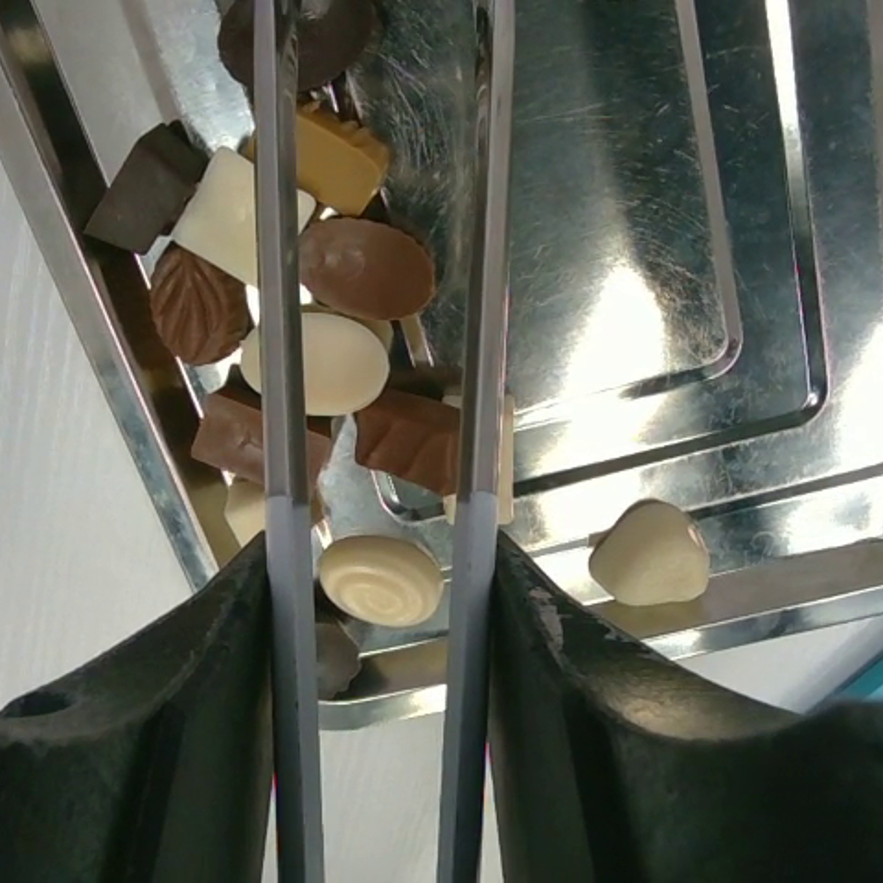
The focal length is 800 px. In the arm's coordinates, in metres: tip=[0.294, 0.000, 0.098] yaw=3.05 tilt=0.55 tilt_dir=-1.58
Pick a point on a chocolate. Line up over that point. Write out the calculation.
Chocolate: pixel (366, 267)
Going straight down, the gripper lands at: (398, 432)
Offset right in the picture ≈ -0.008 m
Offset up in the picture ≈ 0.042 m
Picture right, in the arm's axes = (cos(yaw), sin(yaw)) = (cos(3.05), sin(3.05)) = (-0.996, 0.091)
Picture up, in the arm's axes = (-sin(yaw), cos(yaw)) = (-0.091, -0.996)
Move = offset right · picture right + offset up · picture up = -0.008 · (-0.996, 0.091) + 0.042 · (-0.091, -0.996) = (0.004, -0.043) m
New position = tip + move = (0.294, 0.000) + (0.004, -0.043) = (0.298, -0.043) m
Length of the move = √(0.004² + (-0.043)²) = 0.043 m
Already lined up (within 0.02 m)? 0.043 ≥ 0.02, so no
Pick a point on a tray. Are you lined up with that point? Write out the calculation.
Tray: pixel (801, 166)
Going straight down, the gripper lands at: (398, 432)
Offset right in the picture ≈ 0.103 m
Offset up in the picture ≈ 0.067 m
Picture right, in the arm's axes = (cos(yaw), sin(yaw)) = (cos(3.05), sin(3.05)) = (-0.996, 0.091)
Picture up, in the arm's axes = (-sin(yaw), cos(yaw)) = (-0.091, -0.996)
Move = offset right · picture right + offset up · picture up = 0.103 · (-0.996, 0.091) + 0.067 · (-0.091, -0.996) = (-0.109, -0.057) m
New position = tip + move = (0.294, 0.000) + (-0.109, -0.057) = (0.185, -0.057) m
Length of the move = √((-0.109)² + (-0.057)²) = 0.123 m
Lined up (within 0.02 m)? 0.123 ≥ 0.02, so no
